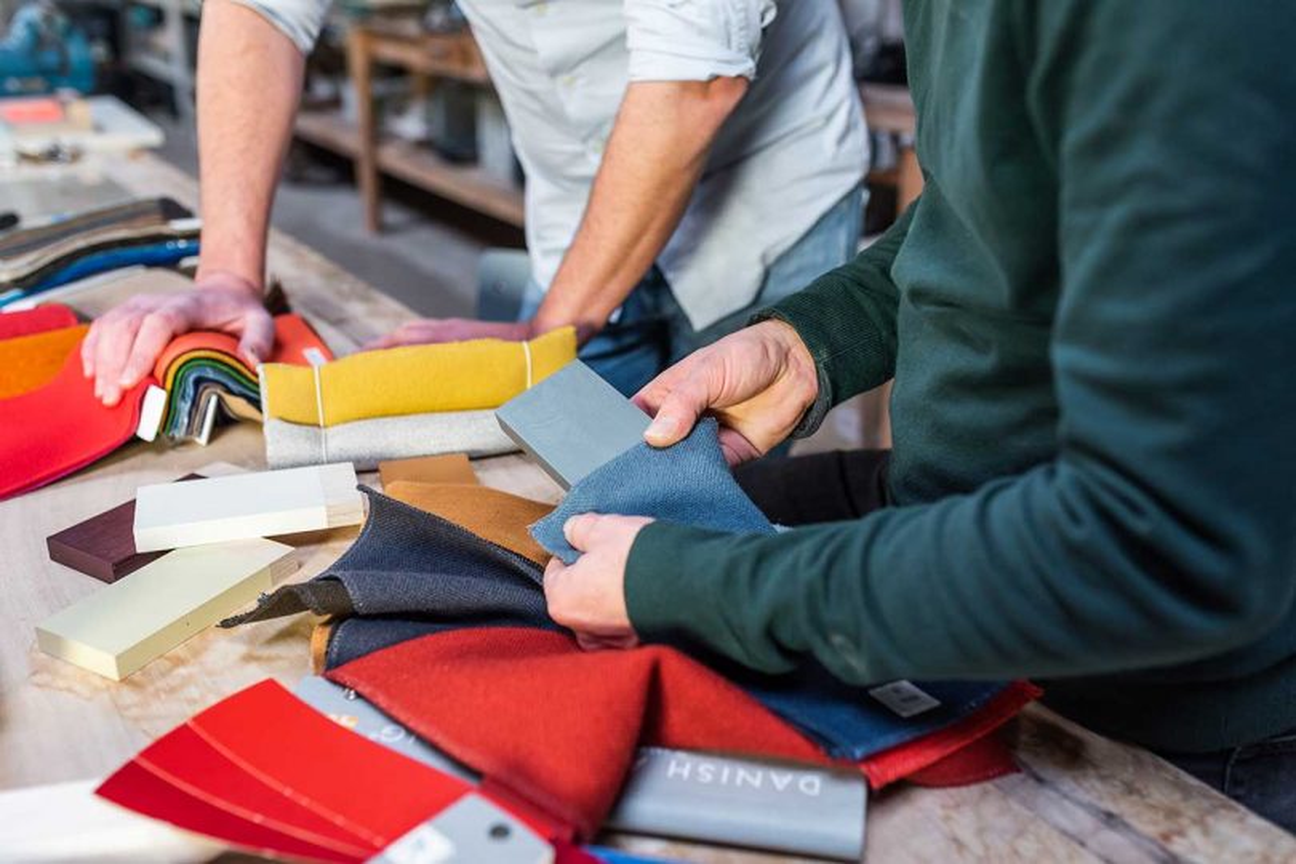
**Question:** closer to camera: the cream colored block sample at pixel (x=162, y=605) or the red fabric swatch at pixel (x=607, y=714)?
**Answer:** the red fabric swatch

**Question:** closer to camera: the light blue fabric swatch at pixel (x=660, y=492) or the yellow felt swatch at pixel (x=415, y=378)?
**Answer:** the light blue fabric swatch

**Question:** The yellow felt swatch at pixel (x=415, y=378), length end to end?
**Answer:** 22.2 centimeters

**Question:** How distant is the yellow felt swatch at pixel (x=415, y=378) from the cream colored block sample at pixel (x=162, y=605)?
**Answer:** 27.9 centimeters

